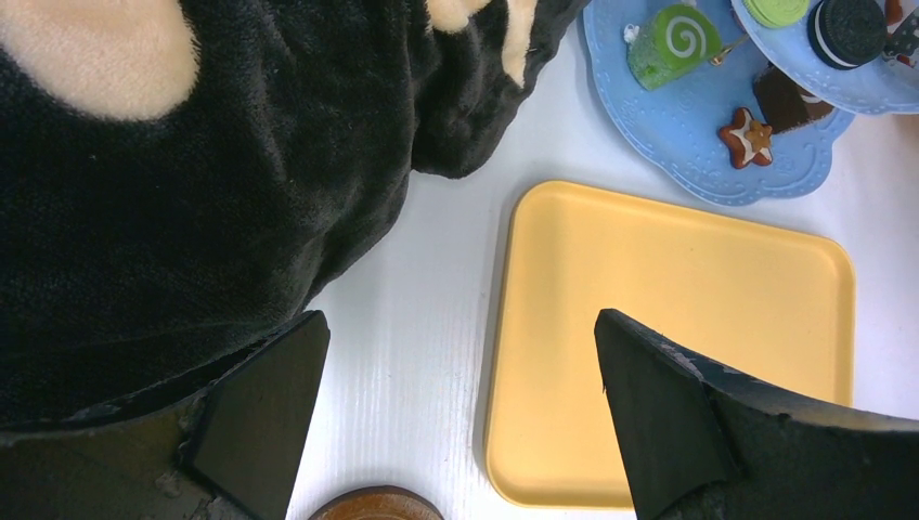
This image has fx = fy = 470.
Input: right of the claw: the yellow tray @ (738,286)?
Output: Yes
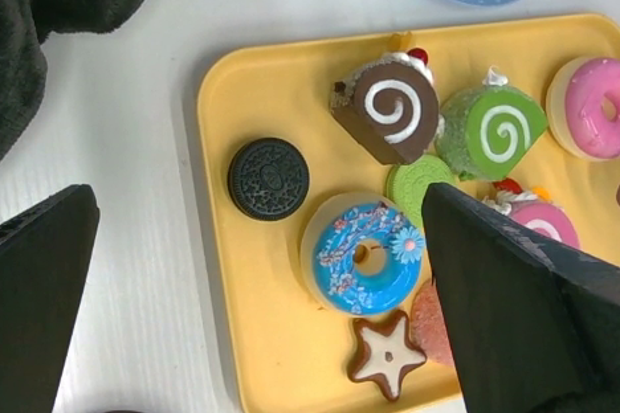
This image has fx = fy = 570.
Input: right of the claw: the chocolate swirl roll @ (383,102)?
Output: Yes
